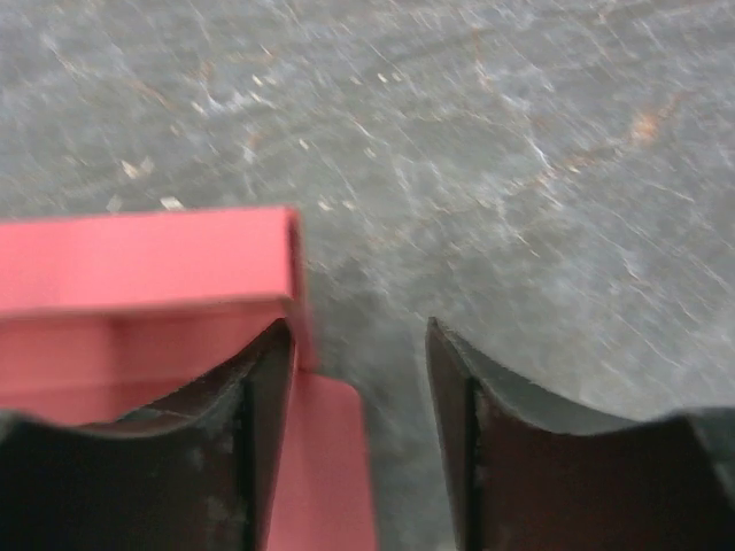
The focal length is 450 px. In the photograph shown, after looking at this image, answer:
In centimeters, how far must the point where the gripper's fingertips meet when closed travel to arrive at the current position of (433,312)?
4.4

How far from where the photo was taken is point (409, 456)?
16.2 centimetres

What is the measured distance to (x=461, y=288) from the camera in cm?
18.6

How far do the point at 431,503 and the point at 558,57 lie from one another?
22.6 centimetres

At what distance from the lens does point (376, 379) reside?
170 mm

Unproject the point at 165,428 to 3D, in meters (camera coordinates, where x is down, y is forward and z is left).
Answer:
(0.022, 0.065, 0.029)

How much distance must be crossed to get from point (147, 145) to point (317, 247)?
3.53 inches

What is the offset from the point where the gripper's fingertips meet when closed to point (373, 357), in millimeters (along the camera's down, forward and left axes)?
(13, 24, -5)

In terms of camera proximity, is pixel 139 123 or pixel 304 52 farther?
pixel 304 52

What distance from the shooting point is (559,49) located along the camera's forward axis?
0.781ft

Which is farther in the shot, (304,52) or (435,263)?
(304,52)

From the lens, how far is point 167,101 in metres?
0.206

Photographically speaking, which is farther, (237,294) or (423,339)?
(423,339)

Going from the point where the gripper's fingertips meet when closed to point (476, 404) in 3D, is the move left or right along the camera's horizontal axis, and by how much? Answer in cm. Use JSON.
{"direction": "right", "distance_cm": 2.3}

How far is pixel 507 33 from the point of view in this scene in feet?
0.783

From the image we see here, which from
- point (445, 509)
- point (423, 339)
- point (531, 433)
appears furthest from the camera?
point (423, 339)

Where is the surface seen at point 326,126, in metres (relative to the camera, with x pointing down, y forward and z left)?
(-0.069, 0.208, 0.018)

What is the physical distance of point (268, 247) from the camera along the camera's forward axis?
104mm

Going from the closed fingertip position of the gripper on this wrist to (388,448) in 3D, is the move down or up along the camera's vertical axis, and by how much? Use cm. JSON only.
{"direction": "down", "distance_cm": 4.4}

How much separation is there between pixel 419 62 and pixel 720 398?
0.661 ft

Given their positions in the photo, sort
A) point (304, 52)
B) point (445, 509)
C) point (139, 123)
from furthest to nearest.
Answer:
1. point (304, 52)
2. point (139, 123)
3. point (445, 509)

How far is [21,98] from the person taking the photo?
200mm

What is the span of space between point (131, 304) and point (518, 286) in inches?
5.84

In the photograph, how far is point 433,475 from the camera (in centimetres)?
16.5

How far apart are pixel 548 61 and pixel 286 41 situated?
136 millimetres

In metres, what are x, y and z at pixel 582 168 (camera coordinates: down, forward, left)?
(-0.052, 0.213, -0.104)

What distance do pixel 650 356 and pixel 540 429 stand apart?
15.4cm
